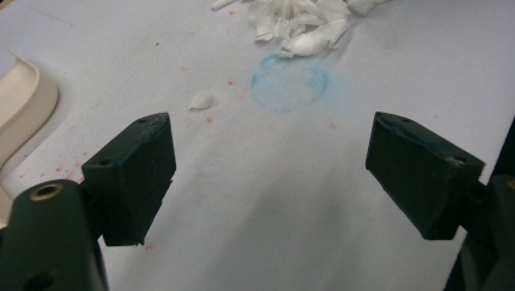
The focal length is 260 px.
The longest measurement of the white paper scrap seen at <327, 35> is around 5 cm.
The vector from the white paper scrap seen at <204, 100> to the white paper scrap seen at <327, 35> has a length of 9 cm.
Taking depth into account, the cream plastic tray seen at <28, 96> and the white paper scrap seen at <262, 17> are 17 cm apart.
